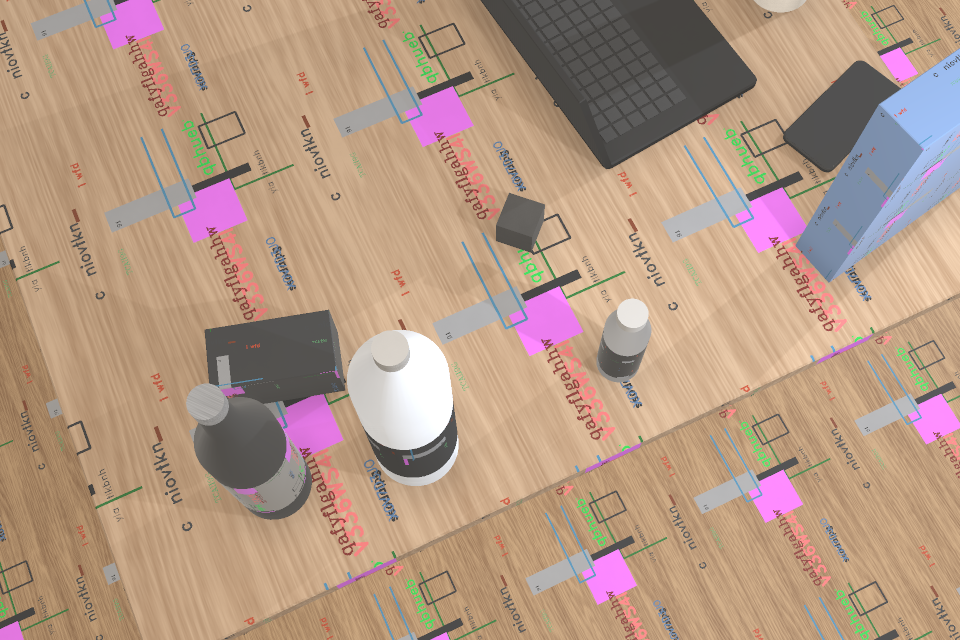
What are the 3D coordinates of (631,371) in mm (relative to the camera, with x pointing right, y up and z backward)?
(158, -54, -1187)

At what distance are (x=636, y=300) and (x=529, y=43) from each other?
0.30 metres

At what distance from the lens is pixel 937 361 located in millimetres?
1910

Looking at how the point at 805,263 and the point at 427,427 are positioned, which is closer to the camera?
the point at 427,427

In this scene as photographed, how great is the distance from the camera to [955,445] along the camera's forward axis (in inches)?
73.23

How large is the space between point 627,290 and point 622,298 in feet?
0.04

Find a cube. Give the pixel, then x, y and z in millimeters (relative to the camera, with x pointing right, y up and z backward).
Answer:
(520,222), at (44, 106, -1236)

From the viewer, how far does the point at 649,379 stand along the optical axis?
1.22 meters

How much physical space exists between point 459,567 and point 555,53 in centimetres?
85.1

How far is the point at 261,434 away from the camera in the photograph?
0.98m

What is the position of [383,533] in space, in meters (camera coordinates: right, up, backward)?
(-0.098, -0.218, -1.163)

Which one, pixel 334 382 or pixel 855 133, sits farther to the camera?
pixel 855 133

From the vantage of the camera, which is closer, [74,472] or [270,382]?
[270,382]

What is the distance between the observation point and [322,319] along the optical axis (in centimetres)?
117.0

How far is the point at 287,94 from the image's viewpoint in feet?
4.41

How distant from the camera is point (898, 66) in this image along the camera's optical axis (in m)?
2.11

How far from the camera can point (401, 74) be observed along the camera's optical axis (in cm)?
135.2

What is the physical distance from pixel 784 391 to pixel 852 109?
2.256ft
